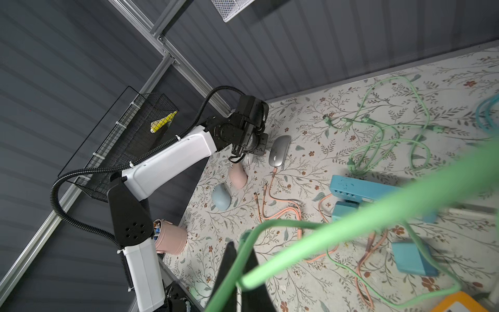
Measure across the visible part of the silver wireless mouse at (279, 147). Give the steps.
Actual size ≈ 10.9 cm
Opposite edges: (274, 167), (283, 135)
Apparent size = √((283 - 274)² + (167 - 135)²) = 33 px
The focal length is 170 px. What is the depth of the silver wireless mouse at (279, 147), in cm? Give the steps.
Distance = focal length × actual size / apparent size = 170 × 10.9 / 33 = 56.2 cm
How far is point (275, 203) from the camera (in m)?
0.505
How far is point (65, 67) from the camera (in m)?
0.550
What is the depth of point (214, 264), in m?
0.534
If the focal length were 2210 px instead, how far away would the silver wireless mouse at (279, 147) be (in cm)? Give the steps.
Distance = focal length × actual size / apparent size = 2210 × 10.9 / 33 = 730.0 cm
